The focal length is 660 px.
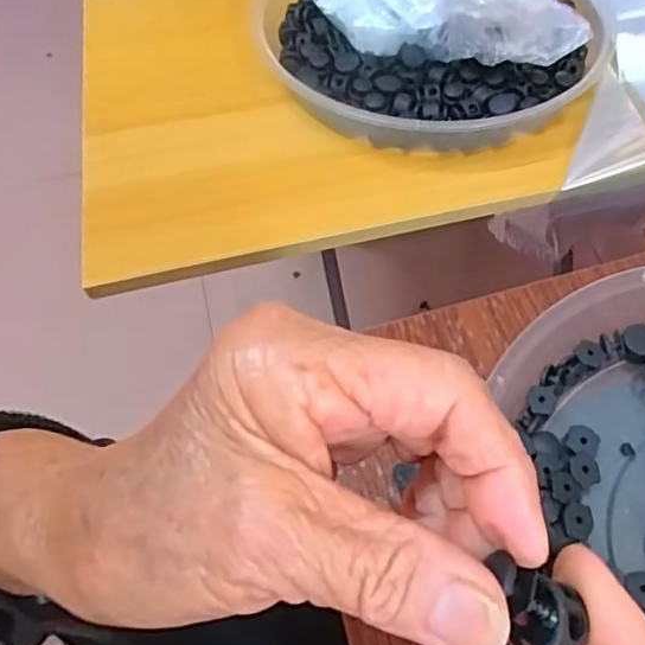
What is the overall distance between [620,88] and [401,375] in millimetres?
354

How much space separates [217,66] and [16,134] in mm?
1117

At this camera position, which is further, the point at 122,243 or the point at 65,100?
the point at 65,100

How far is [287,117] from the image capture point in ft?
1.38

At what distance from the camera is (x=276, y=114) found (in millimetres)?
423

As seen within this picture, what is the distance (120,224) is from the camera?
387mm

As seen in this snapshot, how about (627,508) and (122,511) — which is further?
(627,508)

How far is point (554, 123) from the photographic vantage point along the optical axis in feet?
1.30

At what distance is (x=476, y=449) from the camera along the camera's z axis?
14.6 centimetres

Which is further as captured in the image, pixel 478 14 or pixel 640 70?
pixel 640 70

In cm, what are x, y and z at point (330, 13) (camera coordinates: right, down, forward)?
(0.5, -20.4, 42.2)

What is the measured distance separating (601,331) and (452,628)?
7.58 inches

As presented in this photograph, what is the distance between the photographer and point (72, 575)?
0.16m

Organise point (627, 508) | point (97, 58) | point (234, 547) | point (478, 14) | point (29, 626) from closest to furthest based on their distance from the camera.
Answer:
point (234, 547) → point (29, 626) → point (627, 508) → point (478, 14) → point (97, 58)

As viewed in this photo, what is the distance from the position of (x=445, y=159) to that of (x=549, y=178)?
6.4cm

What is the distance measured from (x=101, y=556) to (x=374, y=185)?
28.2 cm

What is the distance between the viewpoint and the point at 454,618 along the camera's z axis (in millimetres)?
145

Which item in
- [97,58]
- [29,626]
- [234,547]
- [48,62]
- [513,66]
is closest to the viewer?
[234,547]

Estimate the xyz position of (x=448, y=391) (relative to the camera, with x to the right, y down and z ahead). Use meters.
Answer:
(0.028, 0.015, 0.143)

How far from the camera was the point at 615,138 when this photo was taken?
1.251 ft

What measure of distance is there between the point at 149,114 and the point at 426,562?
36.3 cm

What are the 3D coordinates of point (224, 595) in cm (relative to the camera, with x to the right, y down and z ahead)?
(-1.9, 5.5, 14.4)

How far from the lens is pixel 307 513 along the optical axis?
14.3 centimetres
